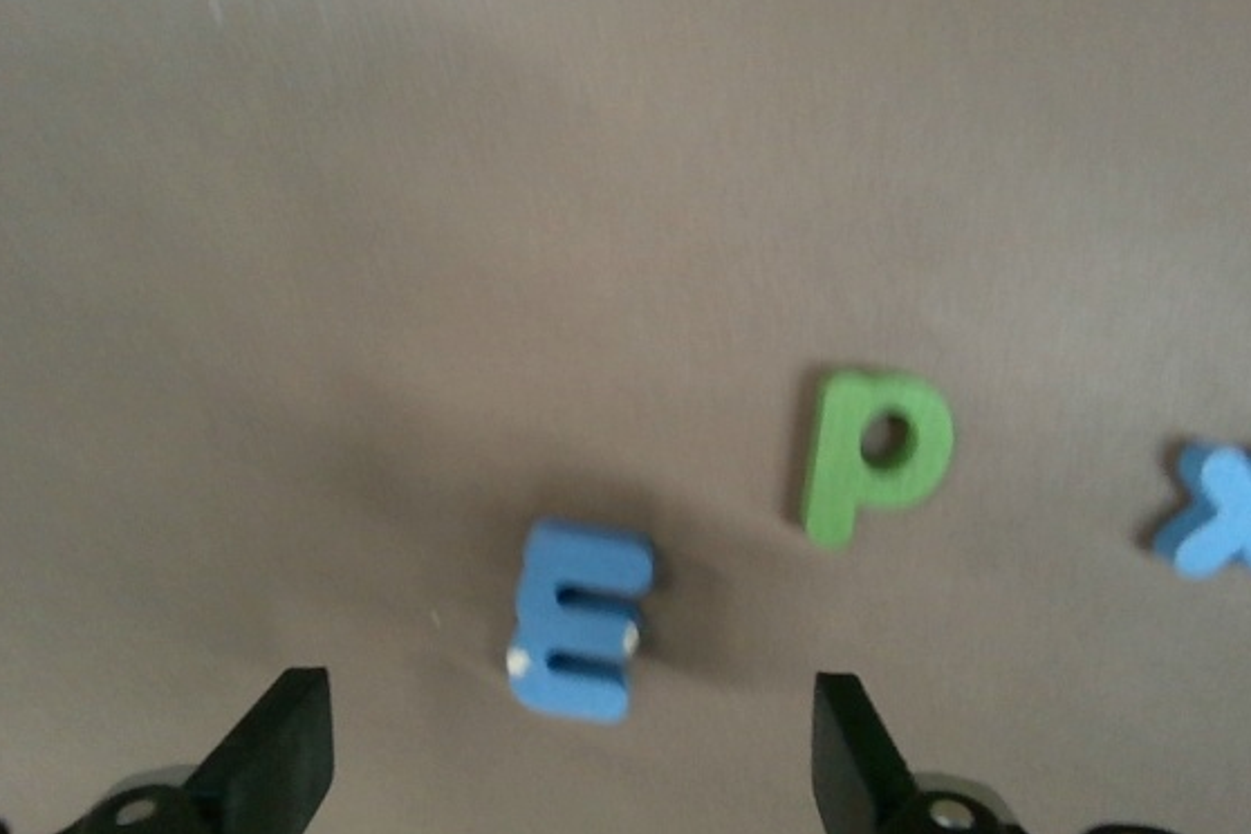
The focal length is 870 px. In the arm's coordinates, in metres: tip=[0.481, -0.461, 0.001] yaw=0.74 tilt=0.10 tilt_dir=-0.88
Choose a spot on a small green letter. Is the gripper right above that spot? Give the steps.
Small green letter: at (846, 483)
Going straight down, the gripper lands at: (572, 716)
Offset right in the picture ≈ 0.052 m
Offset up in the picture ≈ 0.046 m
Picture right, in the arm's axes = (cos(yaw), sin(yaw)) = (cos(0.74), sin(0.74)) = (0.738, 0.674)
Picture up, in the arm's axes = (-sin(yaw), cos(yaw)) = (-0.674, 0.738)
Move = offset right × picture right + offset up × picture up = 0.052 × (0.738, 0.674) + 0.046 × (-0.674, 0.738) = (0.007, 0.069) m
New position = tip + move = (0.481, -0.461) + (0.007, 0.069) = (0.488, -0.392) m
Distance to move = √(0.007² + 0.069²) = 0.069 m
Lined up (within 0.02 m)? 0.069 ≥ 0.02, so no
